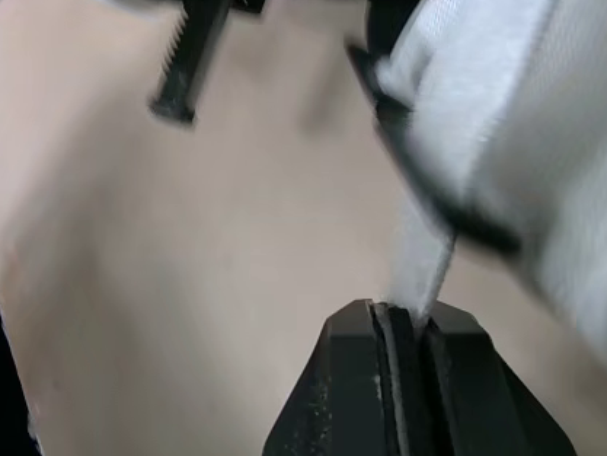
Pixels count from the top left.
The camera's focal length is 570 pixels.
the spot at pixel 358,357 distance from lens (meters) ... 0.069
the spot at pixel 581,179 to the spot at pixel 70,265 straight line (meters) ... 0.244
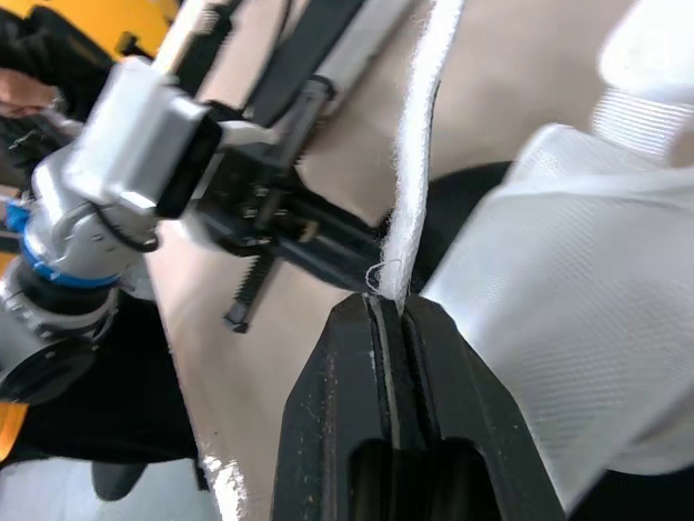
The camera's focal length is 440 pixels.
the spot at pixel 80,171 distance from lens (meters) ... 0.154
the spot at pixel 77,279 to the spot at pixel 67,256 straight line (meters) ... 0.022
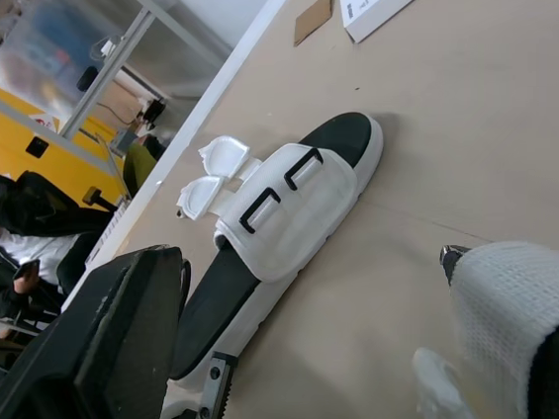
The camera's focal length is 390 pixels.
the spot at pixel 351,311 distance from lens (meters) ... 0.246
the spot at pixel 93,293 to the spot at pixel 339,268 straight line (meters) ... 0.216
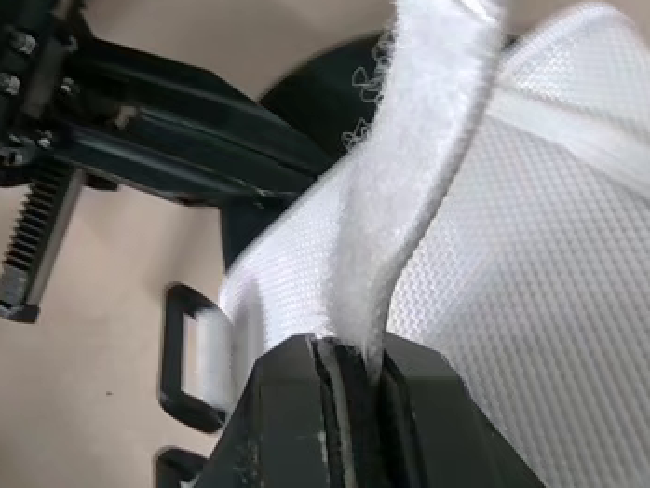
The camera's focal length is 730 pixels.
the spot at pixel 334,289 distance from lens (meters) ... 0.088
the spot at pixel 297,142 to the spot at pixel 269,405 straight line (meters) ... 0.103
